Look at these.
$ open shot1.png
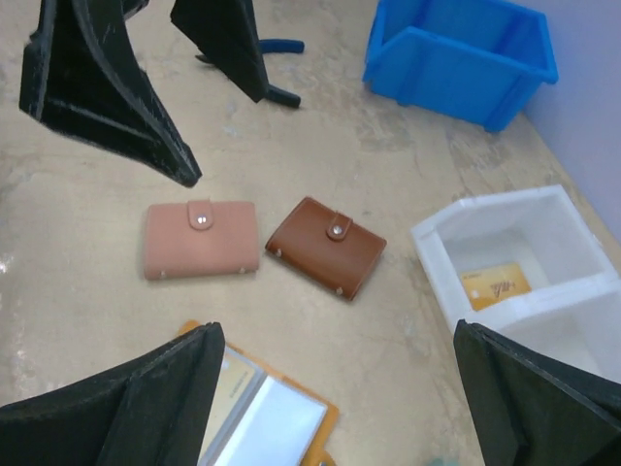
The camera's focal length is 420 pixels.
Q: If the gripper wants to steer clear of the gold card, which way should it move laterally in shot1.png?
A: Left.
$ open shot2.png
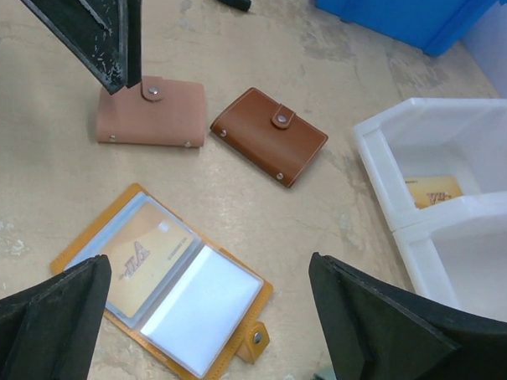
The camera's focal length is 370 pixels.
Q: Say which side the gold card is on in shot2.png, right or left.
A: Left.
